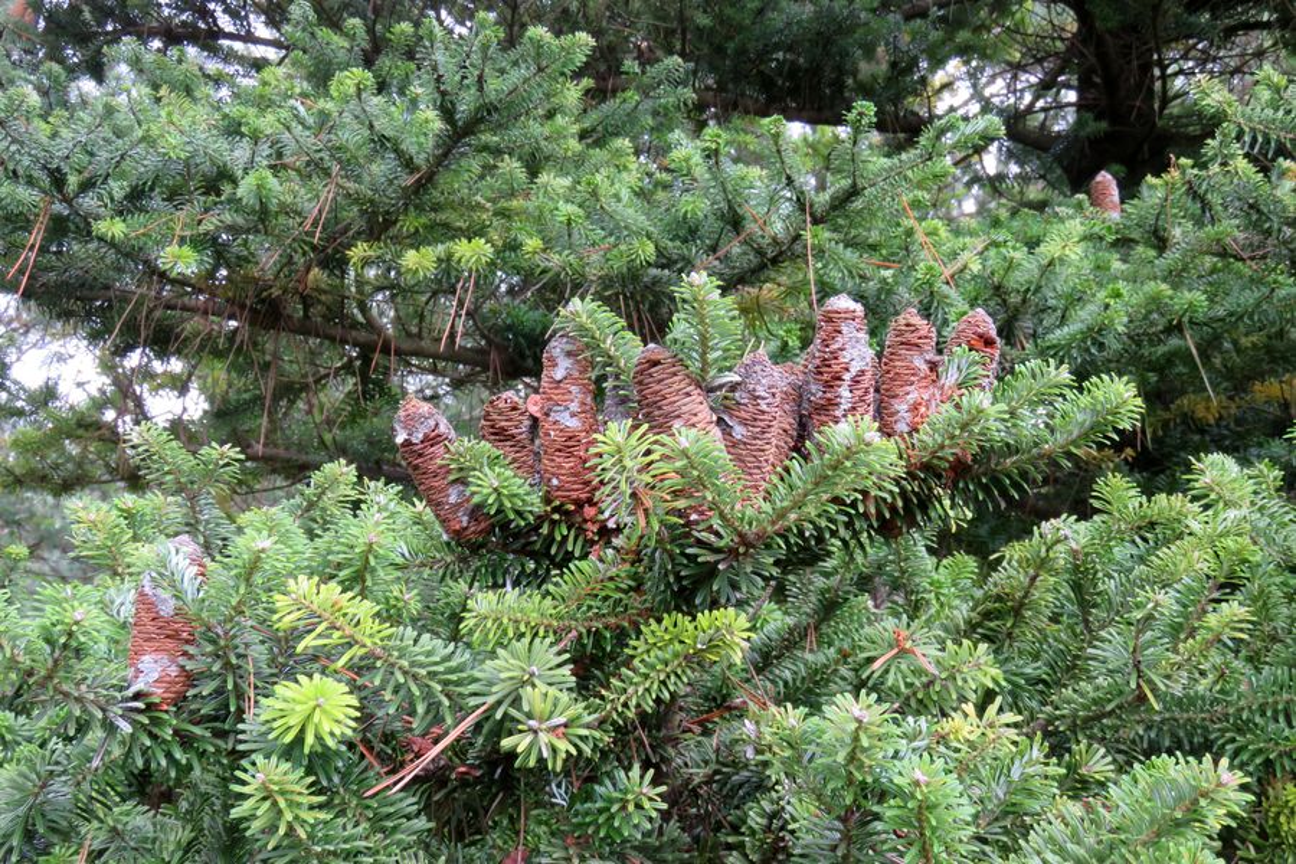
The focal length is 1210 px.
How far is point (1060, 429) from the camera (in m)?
0.551
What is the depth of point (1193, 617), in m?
0.631
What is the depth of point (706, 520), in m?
0.510
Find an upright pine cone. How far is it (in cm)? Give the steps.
Pixel: (163, 635)
Endpoints: (157, 706), (180, 534)
Apparent size = √((180 − 157)² + (706 − 534)²) = 174 px
True size ≈ 7.2 cm
Distance = focal length × true size / apparent size = 1210 × 7.2 / 174 = 50.1 cm
